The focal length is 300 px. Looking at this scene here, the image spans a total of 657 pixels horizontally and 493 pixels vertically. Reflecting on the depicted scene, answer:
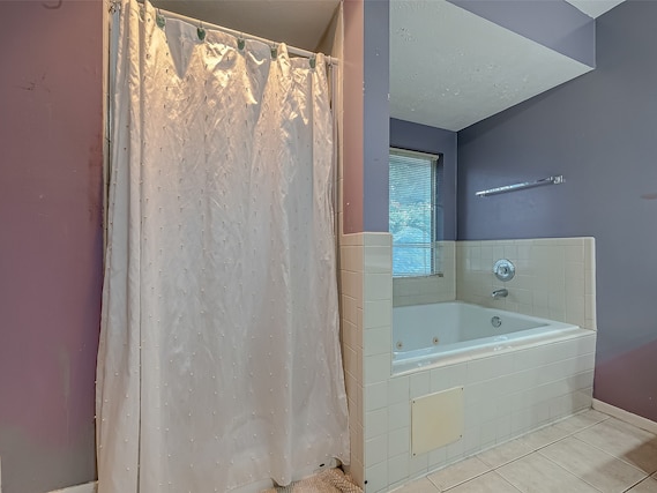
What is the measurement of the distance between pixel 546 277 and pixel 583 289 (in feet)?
0.74

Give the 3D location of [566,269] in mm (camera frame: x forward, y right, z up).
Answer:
(1912, 1570, -152)

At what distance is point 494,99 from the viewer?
85.2 inches

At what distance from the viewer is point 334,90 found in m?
1.38

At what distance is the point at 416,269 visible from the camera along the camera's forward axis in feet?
8.72

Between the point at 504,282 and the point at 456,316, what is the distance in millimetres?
497

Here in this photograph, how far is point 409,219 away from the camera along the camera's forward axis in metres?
2.62

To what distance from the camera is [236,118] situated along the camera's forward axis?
1170 millimetres

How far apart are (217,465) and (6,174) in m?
1.22

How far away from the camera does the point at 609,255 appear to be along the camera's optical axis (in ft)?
5.60

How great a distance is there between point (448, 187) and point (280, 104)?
6.63ft

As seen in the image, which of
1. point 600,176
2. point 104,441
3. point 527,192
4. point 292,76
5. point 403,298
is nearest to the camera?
point 104,441

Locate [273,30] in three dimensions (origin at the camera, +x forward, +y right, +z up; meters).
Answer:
(1.53, -0.28, 1.11)

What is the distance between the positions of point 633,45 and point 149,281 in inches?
105

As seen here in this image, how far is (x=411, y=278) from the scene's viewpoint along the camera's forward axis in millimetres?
2585

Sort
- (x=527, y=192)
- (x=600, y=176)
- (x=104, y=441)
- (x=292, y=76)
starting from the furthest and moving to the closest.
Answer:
1. (x=527, y=192)
2. (x=600, y=176)
3. (x=292, y=76)
4. (x=104, y=441)

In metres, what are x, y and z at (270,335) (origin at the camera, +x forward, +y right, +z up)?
(1.22, -0.23, -0.36)

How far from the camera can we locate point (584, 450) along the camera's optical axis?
1390 millimetres

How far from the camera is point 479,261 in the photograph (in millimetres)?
2542

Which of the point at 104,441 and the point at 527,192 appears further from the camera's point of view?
the point at 527,192

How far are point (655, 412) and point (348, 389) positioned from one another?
1.66 m

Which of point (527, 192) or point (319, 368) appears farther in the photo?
point (527, 192)

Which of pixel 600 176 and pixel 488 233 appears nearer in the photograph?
pixel 600 176
